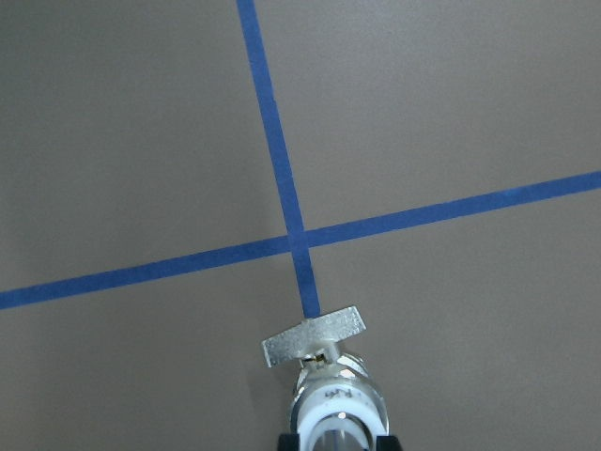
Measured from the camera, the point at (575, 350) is 251 millimetres away.
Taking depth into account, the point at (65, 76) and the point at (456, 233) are 246 millimetres apart.
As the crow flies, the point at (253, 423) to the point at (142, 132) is 181 millimetres.
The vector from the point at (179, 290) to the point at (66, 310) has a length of 67 millimetres.
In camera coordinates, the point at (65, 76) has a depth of 252 millimetres.
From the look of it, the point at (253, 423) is 252 millimetres from the camera.
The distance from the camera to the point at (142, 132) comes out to 252 millimetres.
